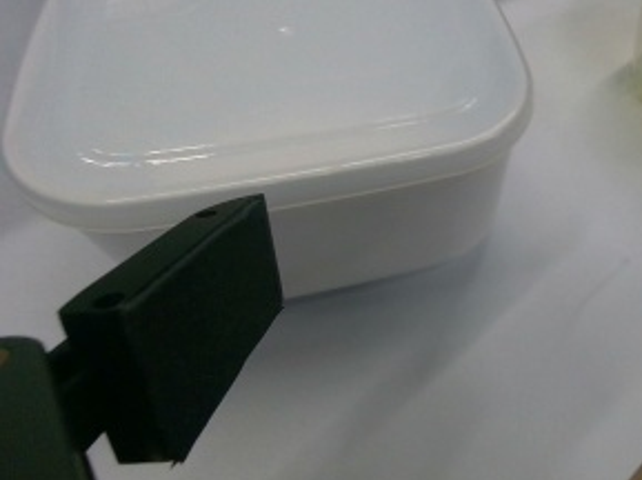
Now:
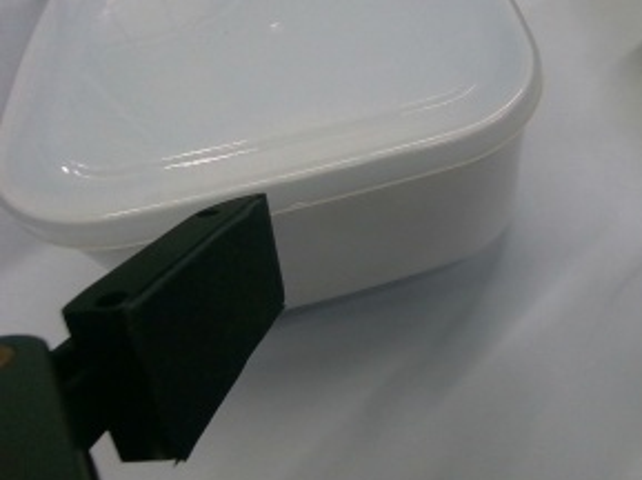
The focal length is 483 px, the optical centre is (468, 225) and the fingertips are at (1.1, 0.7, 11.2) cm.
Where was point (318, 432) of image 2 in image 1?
[305, 427]
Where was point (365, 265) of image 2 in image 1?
[354, 263]
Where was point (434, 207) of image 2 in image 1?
[423, 213]
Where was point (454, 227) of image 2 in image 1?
[441, 231]
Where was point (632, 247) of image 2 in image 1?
[602, 260]
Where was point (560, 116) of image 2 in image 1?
[540, 133]
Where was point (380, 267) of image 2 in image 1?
[369, 266]
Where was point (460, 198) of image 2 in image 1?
[449, 207]
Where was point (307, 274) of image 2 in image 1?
[301, 270]
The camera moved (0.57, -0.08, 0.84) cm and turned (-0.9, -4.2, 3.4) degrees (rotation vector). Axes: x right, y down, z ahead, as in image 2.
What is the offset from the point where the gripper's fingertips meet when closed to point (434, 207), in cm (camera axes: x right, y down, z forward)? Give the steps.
Same point in image 1: (423, 213)
Lens distortion: small
With the camera's turn undone = (423, 213) rotated by (0.9, 4.2, -3.4) degrees = (458, 207)
Shift in x = 458 - 434 = 24 px
Pixels from centre = 458 - 468 = -10 px
Depth = (focal length * move right - pixels from centre * move ahead) / shift = (483 * 0.57 - (-10) * 0.84) / 24 = (275.31 - (-8.4)) / 24 = 283.71 / 24 = 11.8 cm
Right of the camera = (x - centre x) * depth / focal length = (434 - 468) * 11.8 / 483 = -0.8 cm
Down from the camera = (y - centre y) * depth / focal length = (207 - 225) * 11.8 / 483 = -0.4 cm
From the fingertips = (right, down, depth) - fingertips = (-0.8, -0.4, 11.8) - (1.1, 0.7, 11.2) = (-1.9, -1.1, 0.6) cm
Would closing now pinch that exact spot? maybe
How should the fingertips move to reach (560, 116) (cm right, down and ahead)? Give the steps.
Same point in image 1: (540, 133)
Lens distortion: small, but there's too little parallax to triangulate reliably
Estimated depth ~ 19.2 cm
Right of the camera = (x - centre x) * depth / focal length = (560 - 468) * 19.2 / 483 = 3.7 cm
Down from the camera = (y - centre y) * depth / focal length = (116 - 225) * 19.2 / 483 = -4.3 cm
From the fingertips = (right, down, depth) - fingertips = (3.7, -4.3, 19.2) - (1.1, 0.7, 11.2) = (2.6, -5.0, 8.0) cm
Would closing now pinch that exact spot? no
